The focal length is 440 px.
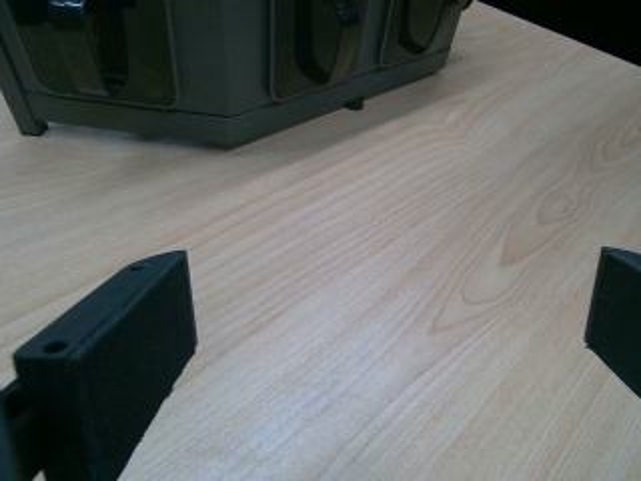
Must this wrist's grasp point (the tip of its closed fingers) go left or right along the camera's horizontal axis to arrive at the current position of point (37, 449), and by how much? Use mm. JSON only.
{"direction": "left", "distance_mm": 53}

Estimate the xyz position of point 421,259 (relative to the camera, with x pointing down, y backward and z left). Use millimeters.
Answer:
(11, -242, -57)

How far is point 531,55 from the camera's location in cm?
49.9

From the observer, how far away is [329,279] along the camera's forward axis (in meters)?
0.226

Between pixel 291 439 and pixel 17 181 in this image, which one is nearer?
pixel 291 439

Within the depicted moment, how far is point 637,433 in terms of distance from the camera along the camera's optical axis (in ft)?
0.582

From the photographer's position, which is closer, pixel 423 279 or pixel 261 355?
pixel 261 355

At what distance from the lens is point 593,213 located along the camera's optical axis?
11.38 inches

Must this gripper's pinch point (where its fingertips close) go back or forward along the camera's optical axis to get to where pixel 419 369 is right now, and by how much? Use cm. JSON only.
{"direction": "forward", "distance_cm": 7.9}

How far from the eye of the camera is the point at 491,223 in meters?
0.270

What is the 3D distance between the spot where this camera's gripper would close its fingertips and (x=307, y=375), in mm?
91

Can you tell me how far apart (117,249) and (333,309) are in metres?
0.116

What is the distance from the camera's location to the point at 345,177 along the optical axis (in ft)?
0.951

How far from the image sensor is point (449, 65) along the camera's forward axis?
1.465ft

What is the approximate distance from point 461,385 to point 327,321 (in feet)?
0.219

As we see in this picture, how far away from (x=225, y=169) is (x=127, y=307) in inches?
8.82

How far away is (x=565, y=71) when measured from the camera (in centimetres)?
47.8

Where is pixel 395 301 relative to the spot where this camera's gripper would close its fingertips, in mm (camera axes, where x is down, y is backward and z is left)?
(23, -106, -22)

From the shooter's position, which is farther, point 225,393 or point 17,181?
point 17,181

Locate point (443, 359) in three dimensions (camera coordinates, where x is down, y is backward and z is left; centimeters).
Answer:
(5.5, -19.7, -5.7)

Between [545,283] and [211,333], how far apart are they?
18.0cm

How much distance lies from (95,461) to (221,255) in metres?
0.172

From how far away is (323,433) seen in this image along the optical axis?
0.554 ft

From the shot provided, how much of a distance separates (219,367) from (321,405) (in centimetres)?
4.6

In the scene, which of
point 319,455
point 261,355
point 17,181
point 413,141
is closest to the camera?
point 319,455

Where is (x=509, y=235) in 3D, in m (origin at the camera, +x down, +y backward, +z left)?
(-0.003, -0.263, -0.117)

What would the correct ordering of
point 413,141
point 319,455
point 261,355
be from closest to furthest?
point 319,455
point 261,355
point 413,141
